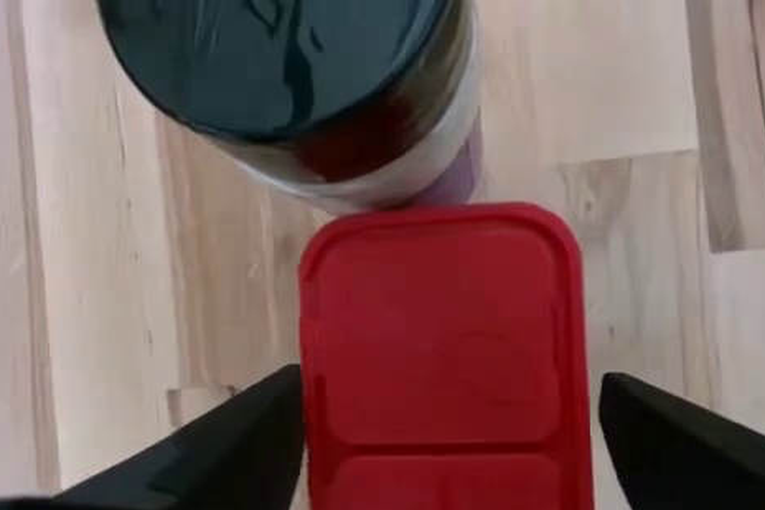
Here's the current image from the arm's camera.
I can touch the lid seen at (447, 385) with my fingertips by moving 0.4 cm to the left, 1.2 cm up and 1.9 cm back.
